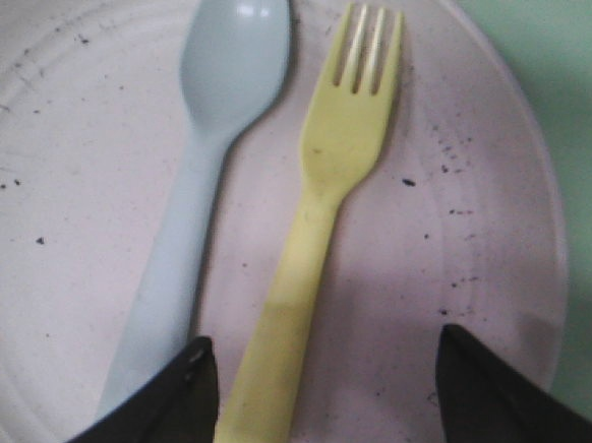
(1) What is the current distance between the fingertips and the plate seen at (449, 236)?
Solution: Approx. 62 millimeters.
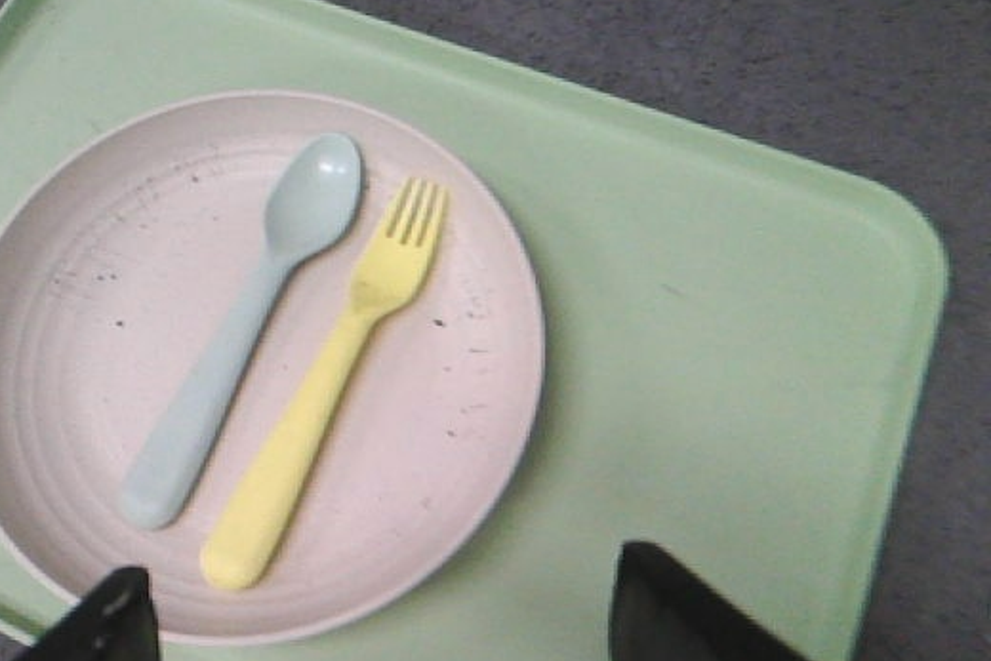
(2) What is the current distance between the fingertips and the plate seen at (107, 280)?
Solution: Approx. 267 millimeters.
